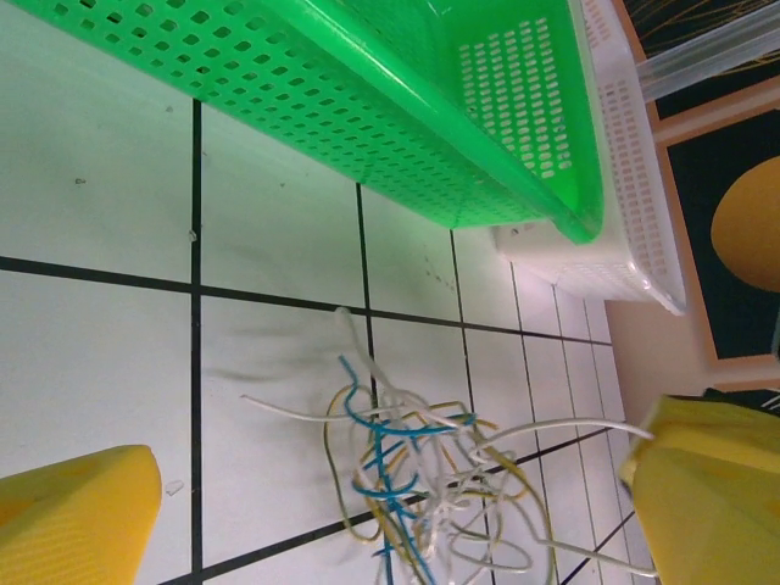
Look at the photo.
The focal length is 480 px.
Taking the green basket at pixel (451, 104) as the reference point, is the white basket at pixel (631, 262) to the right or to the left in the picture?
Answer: right
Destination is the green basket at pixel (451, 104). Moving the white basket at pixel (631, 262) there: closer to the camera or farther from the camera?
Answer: closer
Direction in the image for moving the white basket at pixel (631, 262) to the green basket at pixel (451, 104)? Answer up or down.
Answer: up
